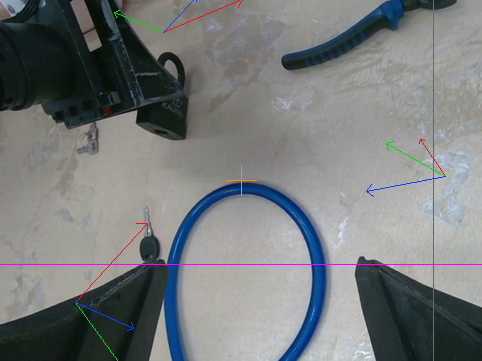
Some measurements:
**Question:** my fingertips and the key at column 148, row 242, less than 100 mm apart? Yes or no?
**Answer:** no

